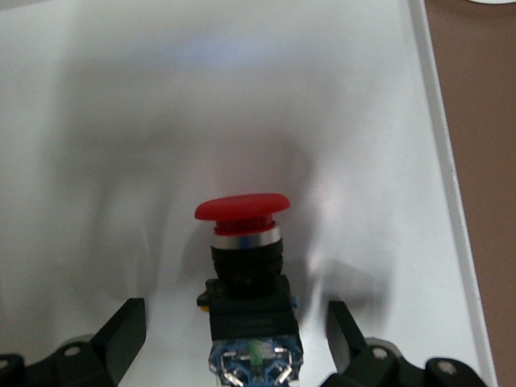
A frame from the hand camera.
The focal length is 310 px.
Along the gripper frame's vertical axis, how far is the red-capped button from where the gripper points?
A) 6 centimetres up
B) 6 centimetres down
A
